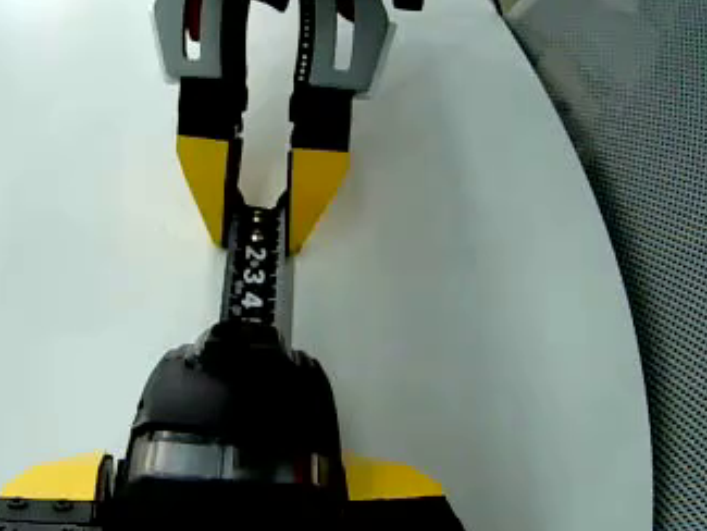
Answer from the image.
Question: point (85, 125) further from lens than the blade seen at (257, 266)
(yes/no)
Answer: yes

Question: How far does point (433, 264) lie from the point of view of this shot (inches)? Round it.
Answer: about 8 in

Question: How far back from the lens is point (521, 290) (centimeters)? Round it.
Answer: about 21 cm

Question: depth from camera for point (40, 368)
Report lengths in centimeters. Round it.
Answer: about 15 cm

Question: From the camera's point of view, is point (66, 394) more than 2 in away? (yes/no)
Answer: yes

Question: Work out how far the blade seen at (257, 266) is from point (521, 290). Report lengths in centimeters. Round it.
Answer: about 12 cm

